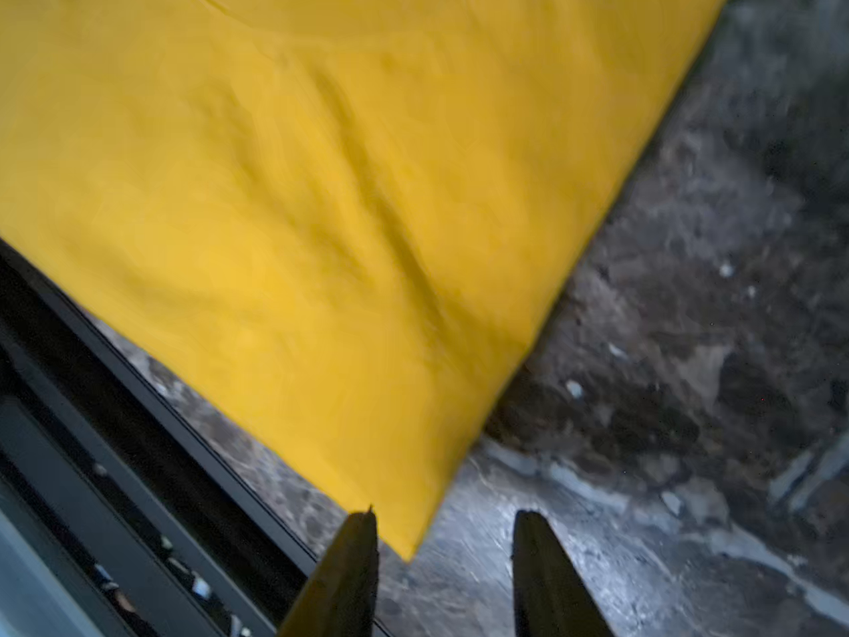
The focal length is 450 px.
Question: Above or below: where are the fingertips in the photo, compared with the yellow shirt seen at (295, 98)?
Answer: Below.

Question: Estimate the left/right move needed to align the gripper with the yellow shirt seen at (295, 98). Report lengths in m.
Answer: Left: 0.045 m.

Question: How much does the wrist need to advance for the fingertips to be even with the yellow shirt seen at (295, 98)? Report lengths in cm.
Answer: 8.1 cm.

